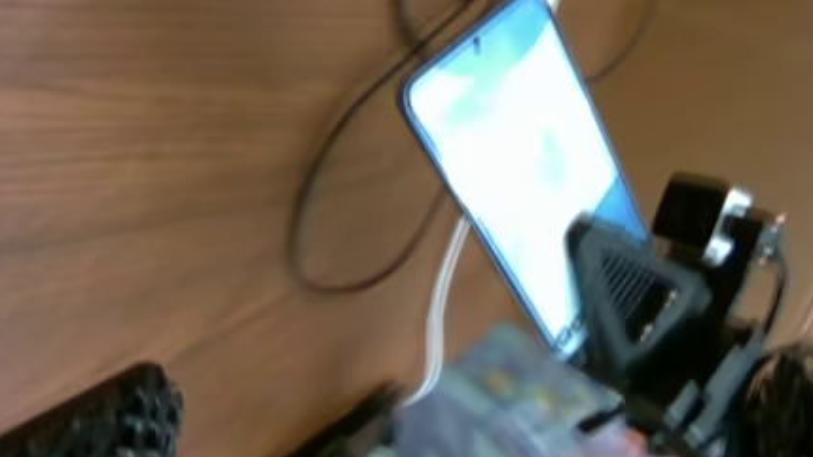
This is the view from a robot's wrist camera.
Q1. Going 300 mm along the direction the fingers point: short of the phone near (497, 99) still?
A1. No.

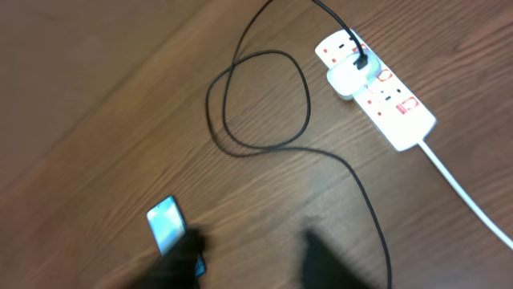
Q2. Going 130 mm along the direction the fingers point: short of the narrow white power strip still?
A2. Yes.

